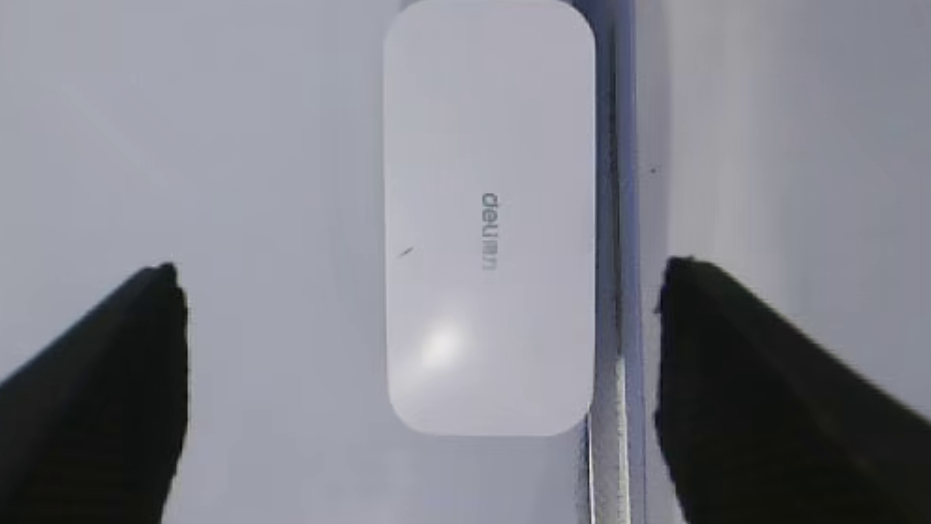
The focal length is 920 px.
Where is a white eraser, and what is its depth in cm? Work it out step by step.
Position in the image: (490, 124)
Edges: (387, 216), (594, 216)
Apparent span = 594 - 387 = 207 px
True span ~ 6.3 cm
Distance = focal length * true span / apparent span = 920 * 6.3 / 207 = 28.0 cm
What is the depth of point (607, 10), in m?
0.296
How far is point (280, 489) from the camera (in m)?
0.316
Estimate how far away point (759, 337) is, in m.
0.094
